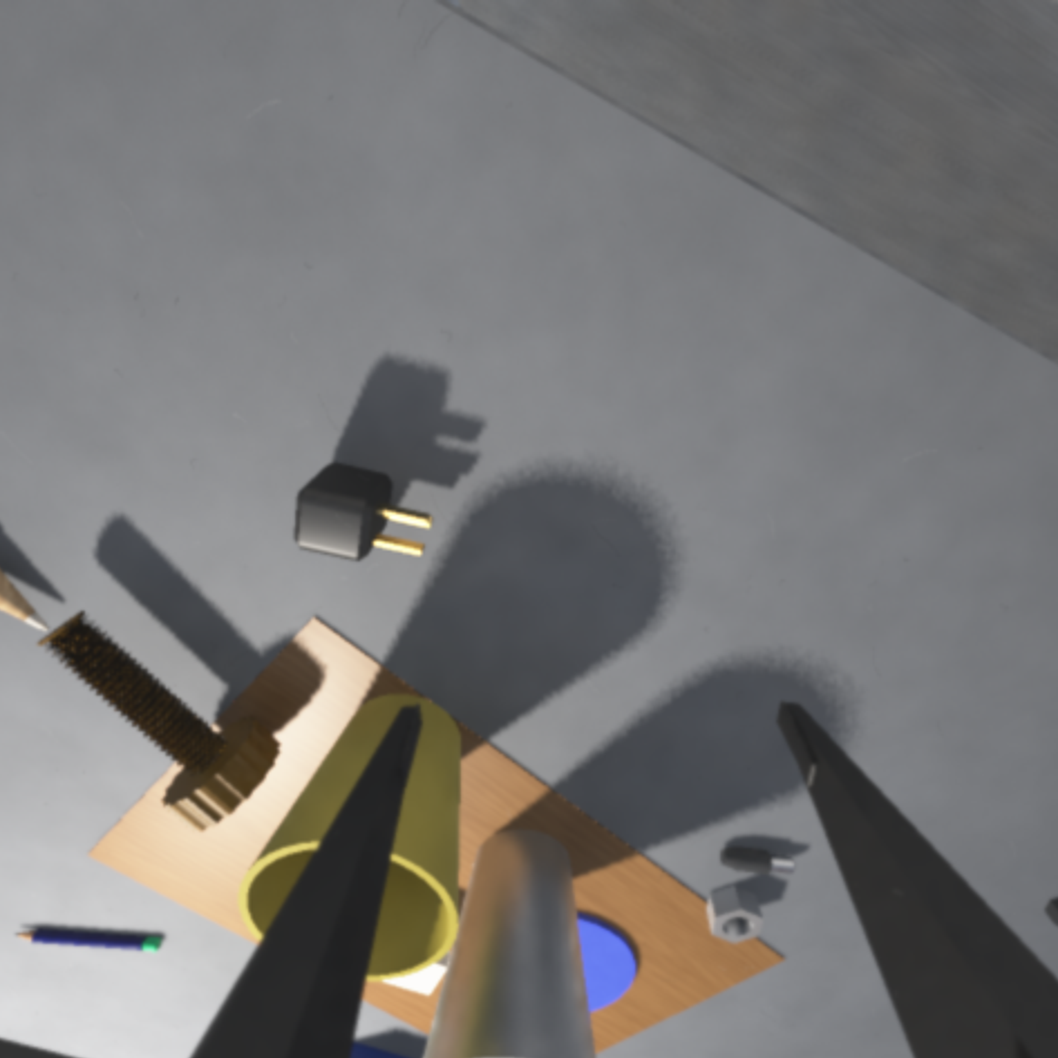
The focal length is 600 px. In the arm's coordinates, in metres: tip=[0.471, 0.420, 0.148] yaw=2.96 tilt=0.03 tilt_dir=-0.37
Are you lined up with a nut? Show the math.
Nut: at (734, 904)
Where the gripper would land: (579, 479)
Gap right in the image: about 0.087 m
Gap up in the image: about -0.238 m
Image right, in the arm's axes = (cos(yaw), sin(yaw)) = (cos(2.96), sin(2.96)) = (-0.984, 0.181)
Image up, in the arm's axes = (-sin(yaw), cos(yaw)) = (-0.181, -0.984)
Move = gap right * image right + gap up * image up = 0.087 * (-0.984, 0.181) + (-0.238) * (-0.181, -0.984) = (-0.043, 0.250) m
Goal = tip + move = (0.471, 0.420) + (-0.043, 0.250) = (0.428, 0.670) m
Distance to move = sqrt((-0.043)^2 + 0.250^2) = 0.254 m
Lined up (within 0.02 m)? 0.254 >= 0.02, so no
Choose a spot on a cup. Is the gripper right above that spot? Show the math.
Cup: at (417, 846)
Where the gripper would land: (579, 479)
Gap right in the image: about -0.057 m
Gap up in the image: about -0.105 m
Image right, in the arm's axes = (cos(yaw), sin(yaw)) = (cos(2.96), sin(2.96)) = (-0.984, 0.181)
Image up, in the arm's axes = (-sin(yaw), cos(yaw)) = (-0.181, -0.984)
Move = gap right * image right + gap up * image up = -0.057 * (-0.984, 0.181) + (-0.105) * (-0.181, -0.984) = (0.075, 0.093) m
Goal = tip + move = (0.471, 0.420) + (0.075, 0.093) = (0.546, 0.513) m
Distance to move = sqrt(0.075^2 + 0.093^2) = 0.119 m
Lined up (within 0.02 m)? 0.119 >= 0.02, so no
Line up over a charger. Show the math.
Charger: at (352, 513)
Where the gripper would land: (579, 479)
Gap right in the image: about -0.078 m
Gap up in the image: about 0.001 m
Image right, in the arm's axes = (cos(yaw), sin(yaw)) = (cos(2.96), sin(2.96)) = (-0.984, 0.181)
Image up, in the arm's axes = (-sin(yaw), cos(yaw)) = (-0.181, -0.984)
Move = gap right * image right + gap up * image up = -0.078 * (-0.984, 0.181) + 0.001 * (-0.181, -0.984) = (0.077, -0.015) m
Goal = tip + move = (0.471, 0.420) + (0.077, -0.015) = (0.548, 0.405) m
Distance to move = sqrt(0.077^2 + (-0.015)^2) = 0.078 m
Lined up already (within 0.02 m)? 0.078 >= 0.02, so no
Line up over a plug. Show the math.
Plug: at (754, 860)
Where the gripper would land: (579, 479)
Gap right in the image: about 0.094 m
Gap up in the image: about -0.205 m
Image right, in the arm's axes = (cos(yaw), sin(yaw)) = (cos(2.96), sin(2.96)) = (-0.984, 0.181)
Image up, in the arm's axes = (-sin(yaw), cos(yaw)) = (-0.181, -0.984)
Move = gap right * image right + gap up * image up = 0.094 * (-0.984, 0.181) + (-0.205) * (-0.181, -0.984) = (-0.055, 0.219) m
Goal = tip + move = (0.471, 0.420) + (-0.055, 0.219) = (0.416, 0.639) m
Distance to move = sqrt((-0.055)^2 + 0.219^2) = 0.226 m
Lined up already (within 0.02 m)? 0.226 >= 0.02, so no
